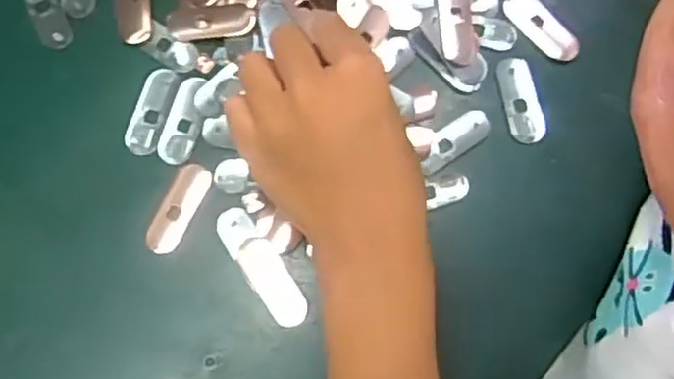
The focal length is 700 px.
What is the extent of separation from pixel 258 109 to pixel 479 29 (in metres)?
0.148

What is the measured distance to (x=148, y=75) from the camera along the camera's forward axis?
1.283 feet

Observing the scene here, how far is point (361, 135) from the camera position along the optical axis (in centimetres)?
30.3

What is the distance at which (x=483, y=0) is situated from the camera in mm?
397

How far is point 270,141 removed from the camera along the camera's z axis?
1.046 ft

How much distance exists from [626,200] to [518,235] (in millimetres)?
62

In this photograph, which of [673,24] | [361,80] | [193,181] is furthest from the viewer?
[193,181]

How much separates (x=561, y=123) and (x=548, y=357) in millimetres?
126

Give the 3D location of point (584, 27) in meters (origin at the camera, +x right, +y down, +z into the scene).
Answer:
(0.142, -0.093, 0.400)

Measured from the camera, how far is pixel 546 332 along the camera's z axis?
0.370 meters

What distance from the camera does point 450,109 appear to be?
0.388 meters

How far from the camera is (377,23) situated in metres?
0.390

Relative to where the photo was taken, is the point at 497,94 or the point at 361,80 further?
the point at 497,94

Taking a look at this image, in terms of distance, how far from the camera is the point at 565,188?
38.5 centimetres

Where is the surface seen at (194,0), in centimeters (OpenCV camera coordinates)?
(-8.2, -10.9, 39.8)

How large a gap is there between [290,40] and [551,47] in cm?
15.9

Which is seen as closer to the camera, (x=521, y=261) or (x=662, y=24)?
(x=662, y=24)

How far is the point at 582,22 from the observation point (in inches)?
15.77

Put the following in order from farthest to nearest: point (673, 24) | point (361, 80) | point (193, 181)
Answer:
point (193, 181) > point (361, 80) > point (673, 24)

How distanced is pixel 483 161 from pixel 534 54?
7.0cm

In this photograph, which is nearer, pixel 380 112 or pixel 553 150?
pixel 380 112

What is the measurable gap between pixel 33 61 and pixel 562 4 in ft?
1.002

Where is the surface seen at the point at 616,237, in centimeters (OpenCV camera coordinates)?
(15.0, 2.5, 37.9)
